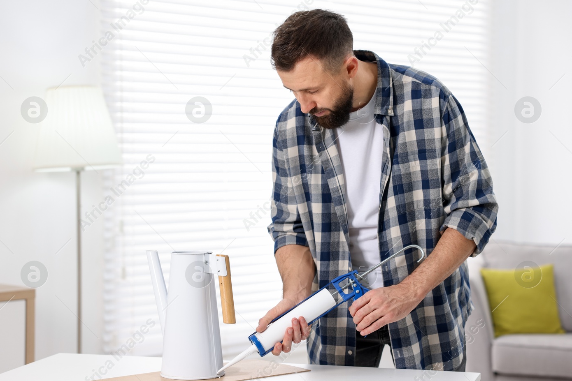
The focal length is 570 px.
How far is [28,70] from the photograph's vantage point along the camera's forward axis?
253cm

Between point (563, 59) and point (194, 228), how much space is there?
2966 millimetres

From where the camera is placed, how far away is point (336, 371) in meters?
1.29

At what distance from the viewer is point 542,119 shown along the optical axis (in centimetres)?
423

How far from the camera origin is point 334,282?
121 cm

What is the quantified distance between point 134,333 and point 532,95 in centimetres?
331

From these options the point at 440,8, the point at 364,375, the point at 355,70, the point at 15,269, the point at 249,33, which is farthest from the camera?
the point at 440,8

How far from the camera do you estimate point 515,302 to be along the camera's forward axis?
315 centimetres

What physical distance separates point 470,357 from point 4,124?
2540 mm

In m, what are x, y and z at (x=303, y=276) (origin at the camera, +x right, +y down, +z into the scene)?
(0.05, 0.24, 1.56)

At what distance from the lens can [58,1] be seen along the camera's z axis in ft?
8.55

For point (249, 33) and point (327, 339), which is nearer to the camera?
point (327, 339)

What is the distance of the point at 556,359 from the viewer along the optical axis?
9.42 ft

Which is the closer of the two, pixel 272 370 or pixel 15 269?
pixel 272 370

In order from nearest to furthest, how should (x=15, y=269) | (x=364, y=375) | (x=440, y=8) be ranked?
(x=364, y=375), (x=15, y=269), (x=440, y=8)

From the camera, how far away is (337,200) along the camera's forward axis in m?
1.55

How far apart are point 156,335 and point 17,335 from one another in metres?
0.85

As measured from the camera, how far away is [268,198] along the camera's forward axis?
317cm

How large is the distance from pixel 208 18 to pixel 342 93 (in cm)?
177

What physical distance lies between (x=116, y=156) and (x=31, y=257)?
0.63 metres

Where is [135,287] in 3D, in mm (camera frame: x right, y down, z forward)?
(-734, 471, 2782)

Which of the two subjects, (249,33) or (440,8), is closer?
(249,33)

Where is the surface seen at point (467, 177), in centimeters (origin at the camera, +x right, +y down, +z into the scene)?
(46, -3, 144)
